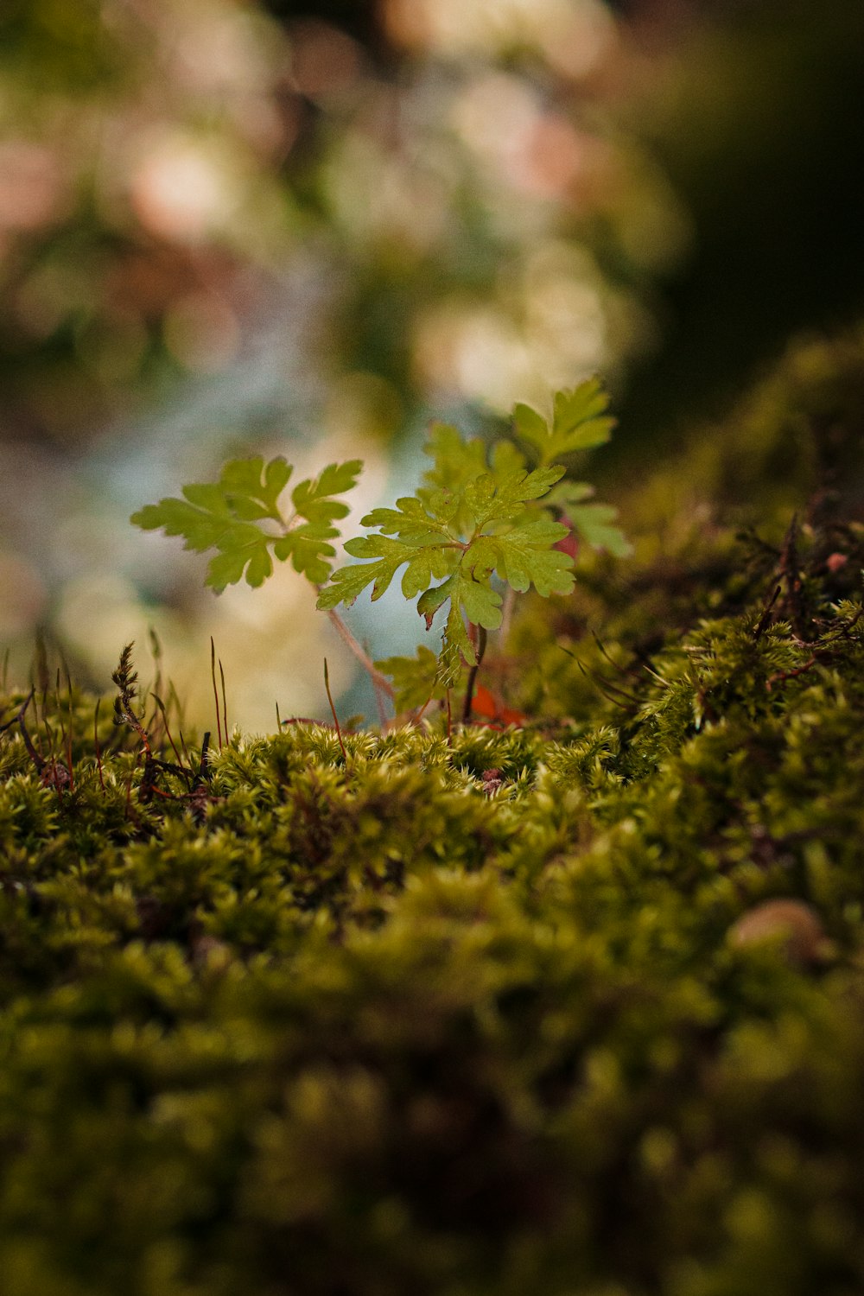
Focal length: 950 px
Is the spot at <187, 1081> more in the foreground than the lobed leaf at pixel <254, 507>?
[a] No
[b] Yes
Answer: b
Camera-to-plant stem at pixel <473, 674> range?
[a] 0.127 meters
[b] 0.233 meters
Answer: a
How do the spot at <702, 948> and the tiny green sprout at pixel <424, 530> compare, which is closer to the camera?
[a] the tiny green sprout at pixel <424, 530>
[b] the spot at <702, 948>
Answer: b
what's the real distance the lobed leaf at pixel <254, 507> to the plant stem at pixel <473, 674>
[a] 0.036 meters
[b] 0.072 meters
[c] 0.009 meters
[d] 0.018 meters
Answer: a
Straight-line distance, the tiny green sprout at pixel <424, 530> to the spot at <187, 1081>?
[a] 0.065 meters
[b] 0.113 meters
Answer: a
